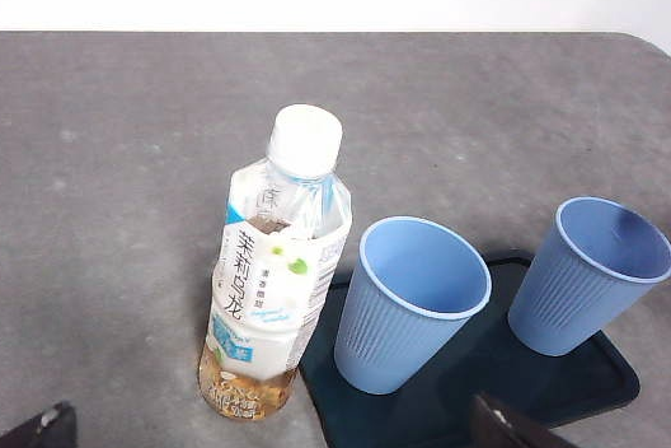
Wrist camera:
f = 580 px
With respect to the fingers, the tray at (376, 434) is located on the right.
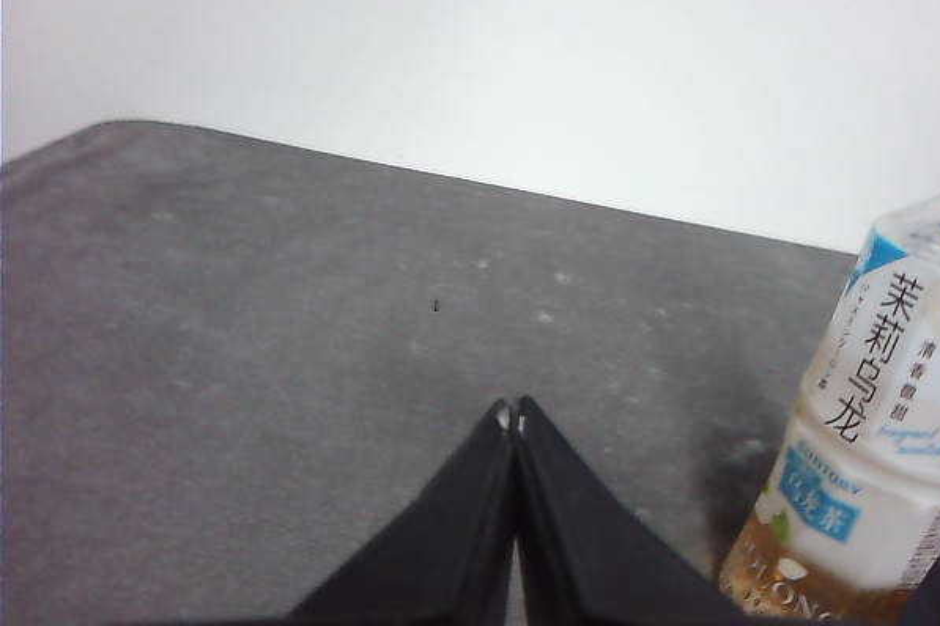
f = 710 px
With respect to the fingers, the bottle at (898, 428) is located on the right.
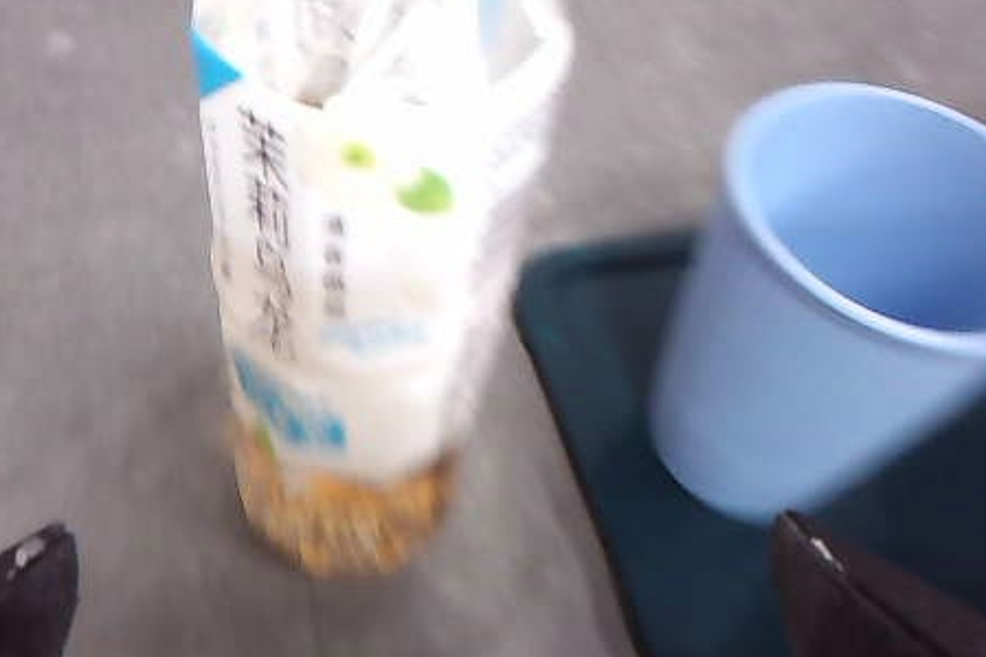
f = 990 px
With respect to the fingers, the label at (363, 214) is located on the left.
